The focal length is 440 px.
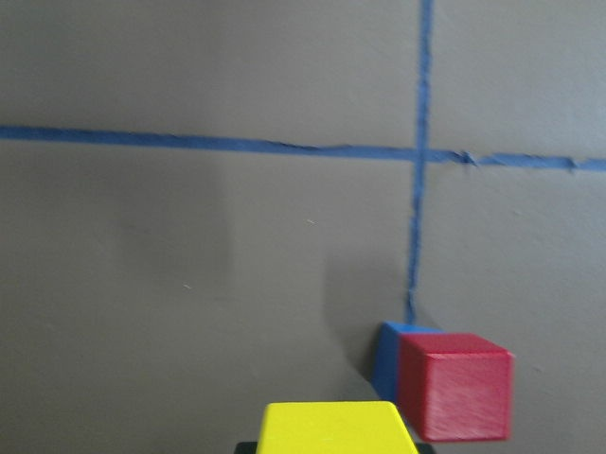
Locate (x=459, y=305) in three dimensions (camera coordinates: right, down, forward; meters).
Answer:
(0.120, 0.058, 0.338)

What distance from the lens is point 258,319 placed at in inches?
12.73

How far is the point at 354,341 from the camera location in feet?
1.084

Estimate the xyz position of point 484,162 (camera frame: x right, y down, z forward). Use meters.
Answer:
(0.139, -0.052, 0.340)

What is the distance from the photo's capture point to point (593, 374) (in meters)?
0.349

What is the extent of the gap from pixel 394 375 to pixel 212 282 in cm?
14.1

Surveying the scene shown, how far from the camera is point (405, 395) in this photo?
10.34 inches

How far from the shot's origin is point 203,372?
0.319 m

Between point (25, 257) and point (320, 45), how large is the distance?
0.260 meters

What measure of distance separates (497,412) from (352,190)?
17.2cm

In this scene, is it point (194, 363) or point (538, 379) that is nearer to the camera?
point (194, 363)

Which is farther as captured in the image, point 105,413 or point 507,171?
point 507,171

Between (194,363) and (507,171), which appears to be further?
(507,171)

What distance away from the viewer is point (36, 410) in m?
0.308

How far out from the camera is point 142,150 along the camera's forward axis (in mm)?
314

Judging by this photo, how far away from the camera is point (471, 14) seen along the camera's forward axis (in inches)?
13.31

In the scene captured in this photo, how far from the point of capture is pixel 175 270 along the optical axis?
317 mm

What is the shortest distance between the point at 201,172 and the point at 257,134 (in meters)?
0.049

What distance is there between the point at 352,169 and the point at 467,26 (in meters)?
0.143

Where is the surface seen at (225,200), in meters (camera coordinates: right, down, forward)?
(-0.056, -0.021, 0.320)

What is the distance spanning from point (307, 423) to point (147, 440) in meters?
0.222
